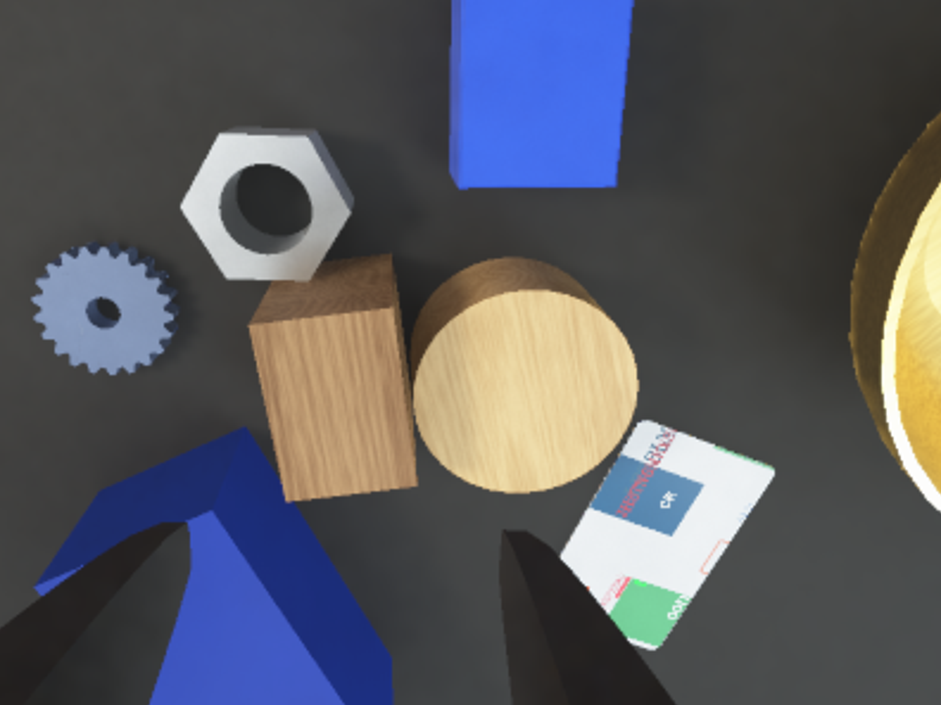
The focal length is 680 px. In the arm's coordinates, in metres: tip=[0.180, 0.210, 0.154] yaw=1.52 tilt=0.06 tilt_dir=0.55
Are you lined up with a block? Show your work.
Block: at (336, 380)
Going straight down, the gripper lands at: (362, 364)
Offset right in the image ≈ -0.007 m
Offset up in the image ≈ -0.004 m
Image right, in the arm's axes = (cos(yaw), sin(yaw)) = (cos(1.52), sin(1.52)) = (0.051, 0.999)
Image up, in the arm's axes = (-sin(yaw), cos(yaw)) = (-0.999, 0.051)
Move = offset right · image right + offset up · image up = -0.007 · (0.051, 0.999) + (-0.004) · (-0.999, 0.051) = (0.004, -0.007) m
Target = tip + move = (0.180, 0.210) + (0.004, -0.007) = (0.184, 0.203) m
Distance to move = √(0.004² + (-0.007)²) = 0.008 m
Lined up (within 0.02 m)? 0.008 < 0.02, so yes
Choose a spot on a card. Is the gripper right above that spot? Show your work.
Card: at (661, 525)
Going straight down, the gripper lands at: (362, 364)
Offset right in the image ≈ 0.103 m
Offset up in the image ≈ -0.083 m
Image right, in the arm's axes = (cos(yaw), sin(yaw)) = (cos(1.52), sin(1.52)) = (0.051, 0.999)
Image up, in the arm's axes = (-sin(yaw), cos(yaw)) = (-0.999, 0.051)
Move = offset right · image right + offset up · image up = 0.103 · (0.051, 0.999) + (-0.083) · (-0.999, 0.051) = (0.088, 0.099) m
Target = tip + move = (0.180, 0.210) + (0.088, 0.099) = (0.268, 0.309) m
Distance to move = √(0.088² + 0.099²) = 0.132 m
Lined up (within 0.02 m)? 0.132 ≥ 0.02, so no
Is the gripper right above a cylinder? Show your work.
Cylinder: at (519, 376)
Going straight down, the gripper lands at: (362, 364)
Offset right in the image ≈ 0.042 m
Offset up in the image ≈ -0.011 m
Image right, in the arm's axes = (cos(yaw), sin(yaw)) = (cos(1.52), sin(1.52)) = (0.051, 0.999)
Image up, in the arm's axes = (-sin(yaw), cos(yaw)) = (-0.999, 0.051)
Move = offset right · image right + offset up · image up = 0.042 · (0.051, 0.999) + (-0.011) · (-0.999, 0.051) = (0.013, 0.041) m
Target = tip + move = (0.180, 0.210) + (0.013, 0.041) = (0.193, 0.251) m
Distance to move = √(0.013² + 0.041²) = 0.043 m
Lined up (within 0.02 m)? 0.043 ≥ 0.02, so no
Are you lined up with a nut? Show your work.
Nut: at (231, 226)
Going straight down, the gripper lands at: (362, 364)
Offset right in the image ≈ -0.037 m
Offset up in the image ≈ 0.025 m
Image right, in the arm's axes = (cos(yaw), sin(yaw)) = (cos(1.52), sin(1.52)) = (0.051, 0.999)
Image up, in the arm's axes = (-sin(yaw), cos(yaw)) = (-0.999, 0.051)
Move = offset right · image right + offset up · image up = -0.037 · (0.051, 0.999) + 0.025 · (-0.999, 0.051) = (-0.027, -0.036) m
Target = tip + move = (0.180, 0.210) + (-0.027, -0.036) = (0.153, 0.174) m
Distance to move = √((-0.027)² + (-0.036)²) = 0.045 m
Lined up (within 0.02 m)? 0.045 ≥ 0.02, so no
